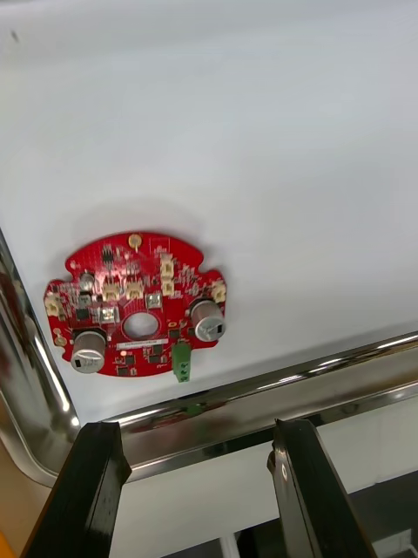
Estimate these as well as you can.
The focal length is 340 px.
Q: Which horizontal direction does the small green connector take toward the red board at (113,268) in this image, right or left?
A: left
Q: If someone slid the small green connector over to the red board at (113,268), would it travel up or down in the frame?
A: up
